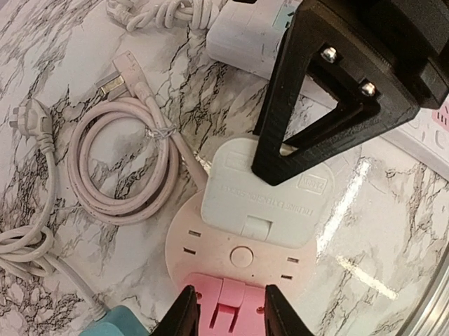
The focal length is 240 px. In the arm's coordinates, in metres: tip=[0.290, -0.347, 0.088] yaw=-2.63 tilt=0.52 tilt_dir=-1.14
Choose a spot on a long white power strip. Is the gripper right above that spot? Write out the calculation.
Long white power strip: at (245, 34)
Where the gripper would land: (227, 263)
Offset right in the image: about 0.016 m
Offset up in the image: about 0.164 m
Image right, in the arm's axes = (cos(yaw), sin(yaw)) = (cos(-2.63), sin(-2.63)) = (-0.872, -0.490)
Image up, in the arm's axes = (-sin(yaw), cos(yaw)) = (0.490, -0.872)
Move = offset right * image right + offset up * image up = 0.016 * (-0.872, -0.490) + 0.164 * (0.490, -0.872) = (0.066, -0.151) m
New position = tip + move = (0.290, -0.347) + (0.066, -0.151) = (0.356, -0.498) m
Distance to move = sqrt(0.066^2 + (-0.151)^2) = 0.165 m
Lined up (within 0.02 m)? 0.165 >= 0.02, so no
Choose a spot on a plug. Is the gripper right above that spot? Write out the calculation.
Plug: at (30, 118)
Where the gripper would land: (227, 263)
Offset right in the image: about -0.171 m
Offset up in the image: about 0.110 m
Image right, in the arm's axes = (cos(yaw), sin(yaw)) = (cos(-2.63), sin(-2.63)) = (-0.872, -0.490)
Image up, in the arm's axes = (-sin(yaw), cos(yaw)) = (0.490, -0.872)
Move = offset right * image right + offset up * image up = -0.171 * (-0.872, -0.490) + 0.110 * (0.490, -0.872) = (0.203, -0.012) m
New position = tip + move = (0.290, -0.347) + (0.203, -0.012) = (0.493, -0.359) m
Distance to move = sqrt(0.203^2 + (-0.012)^2) = 0.203 m
Lined up (within 0.02 m)? 0.203 >= 0.02, so no
